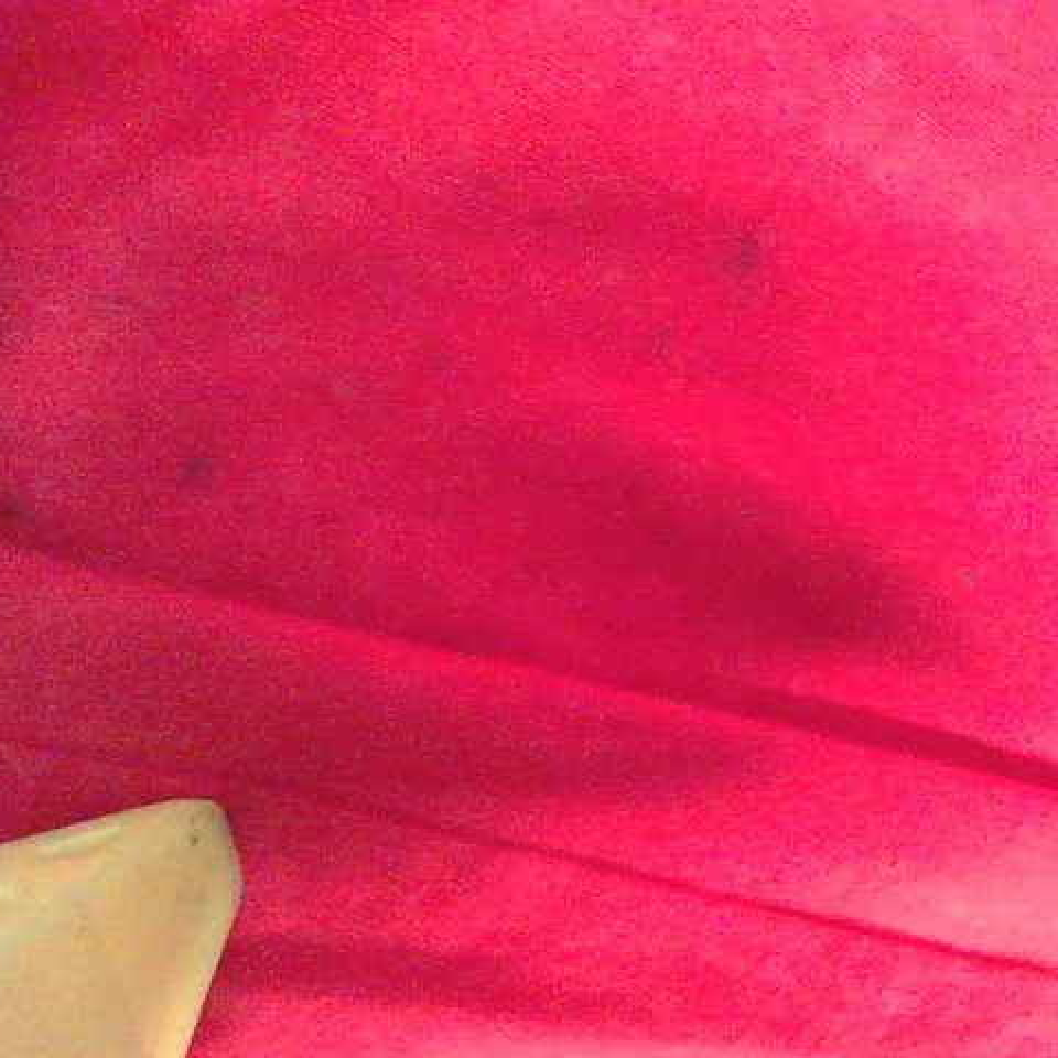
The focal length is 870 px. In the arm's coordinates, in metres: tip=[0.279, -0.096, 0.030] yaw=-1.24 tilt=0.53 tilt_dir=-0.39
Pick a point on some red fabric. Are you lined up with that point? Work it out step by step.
Red fabric: at (673, 479)
Where the gripper would land: (628, 815)
Gap right in the image ≈ 0.002 m
Gap up in the image ≈ 0.040 m
Image right, in the arm's axes = (cos(yaw), sin(yaw)) = (cos(-1.24), sin(-1.24)) = (0.325, -0.946)
Image up, in the arm's axes = (-sin(yaw), cos(yaw)) = (0.946, 0.325)
Move = gap right × image right + gap up × image up = 0.002 × (0.325, -0.946) + 0.040 × (0.946, 0.325) = (0.038, 0.011) m
Goal = tip + move = (0.279, -0.096) + (0.038, 0.011) = (0.317, -0.085) m
Length of the move = √(0.038² + 0.011²) = 0.040 m
Lined up (within 0.02 m)? 0.040 ≥ 0.02, so no
